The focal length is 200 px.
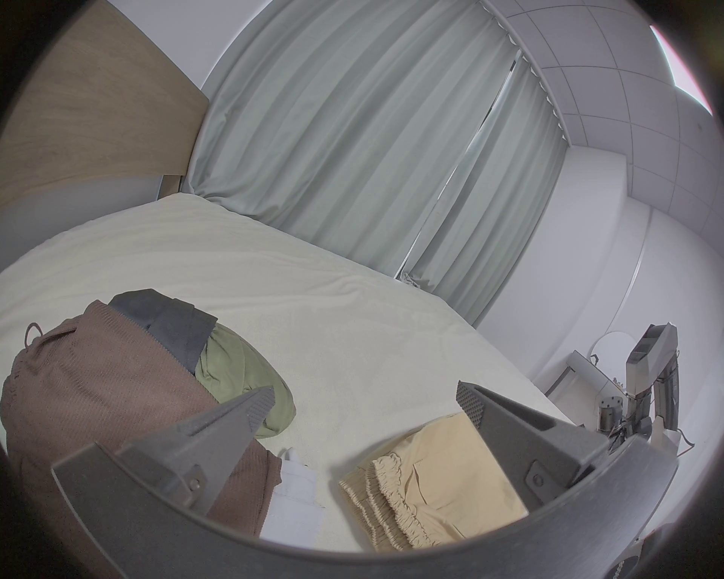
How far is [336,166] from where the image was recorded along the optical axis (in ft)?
3.10

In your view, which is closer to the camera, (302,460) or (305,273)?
(302,460)

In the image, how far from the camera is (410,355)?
500mm

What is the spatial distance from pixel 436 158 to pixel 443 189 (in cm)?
22.0

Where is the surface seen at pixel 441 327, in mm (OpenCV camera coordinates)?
(383, 180, 890)

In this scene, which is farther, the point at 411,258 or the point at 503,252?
the point at 503,252

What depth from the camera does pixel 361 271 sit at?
1.07 metres

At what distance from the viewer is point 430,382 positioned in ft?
1.38

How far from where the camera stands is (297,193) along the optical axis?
975mm

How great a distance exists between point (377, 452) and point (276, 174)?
1125 mm

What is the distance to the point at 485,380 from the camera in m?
0.57

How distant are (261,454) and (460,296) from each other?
1.92m

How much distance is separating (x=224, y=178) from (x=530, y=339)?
2.78 metres

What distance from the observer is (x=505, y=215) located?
146.3 centimetres

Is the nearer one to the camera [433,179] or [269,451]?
[269,451]

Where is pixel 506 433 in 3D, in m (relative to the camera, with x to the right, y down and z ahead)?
(0.053, 0.053, 0.050)

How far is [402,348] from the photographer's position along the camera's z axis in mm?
515

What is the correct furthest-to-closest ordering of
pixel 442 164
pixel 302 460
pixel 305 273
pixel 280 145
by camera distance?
pixel 442 164
pixel 280 145
pixel 305 273
pixel 302 460

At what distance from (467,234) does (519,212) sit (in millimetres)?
738

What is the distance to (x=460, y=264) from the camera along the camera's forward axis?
160.6cm

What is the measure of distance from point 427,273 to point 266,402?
5.011 feet

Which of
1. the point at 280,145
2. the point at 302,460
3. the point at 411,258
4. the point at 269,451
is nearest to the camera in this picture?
the point at 269,451

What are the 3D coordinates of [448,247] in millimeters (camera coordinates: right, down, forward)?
(680, -329, 1436)
